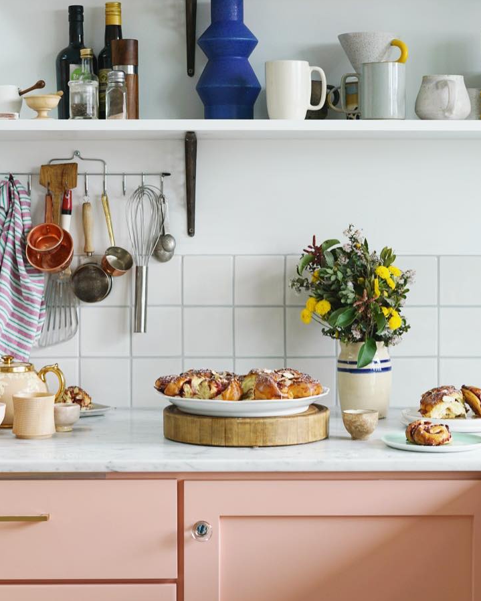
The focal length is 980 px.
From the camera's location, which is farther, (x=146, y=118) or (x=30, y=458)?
(x=146, y=118)

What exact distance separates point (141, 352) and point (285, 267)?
1.42 feet

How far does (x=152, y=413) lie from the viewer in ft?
8.03

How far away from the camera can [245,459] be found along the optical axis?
6.18 ft

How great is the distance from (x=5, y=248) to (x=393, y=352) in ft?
3.35

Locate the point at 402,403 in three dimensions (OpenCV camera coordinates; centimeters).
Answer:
(42, 27, 253)

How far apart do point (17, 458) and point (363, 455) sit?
2.23 ft

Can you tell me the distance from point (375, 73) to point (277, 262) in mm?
535

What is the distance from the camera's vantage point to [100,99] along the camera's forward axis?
238 centimetres

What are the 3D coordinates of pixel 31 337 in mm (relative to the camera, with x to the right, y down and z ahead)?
(-523, 93, 2435)

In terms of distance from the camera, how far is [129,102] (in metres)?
2.34

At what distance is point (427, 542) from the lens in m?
1.90

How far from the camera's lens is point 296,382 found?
2088mm

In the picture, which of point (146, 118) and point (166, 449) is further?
point (146, 118)

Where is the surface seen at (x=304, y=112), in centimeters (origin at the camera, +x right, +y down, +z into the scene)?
(15, -43, 228)

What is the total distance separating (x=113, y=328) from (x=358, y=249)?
2.18ft

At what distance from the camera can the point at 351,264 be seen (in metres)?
2.31

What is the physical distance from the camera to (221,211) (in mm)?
2518

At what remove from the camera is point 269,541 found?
189 cm

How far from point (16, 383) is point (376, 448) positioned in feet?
2.69

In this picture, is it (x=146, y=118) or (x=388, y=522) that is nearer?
(x=388, y=522)
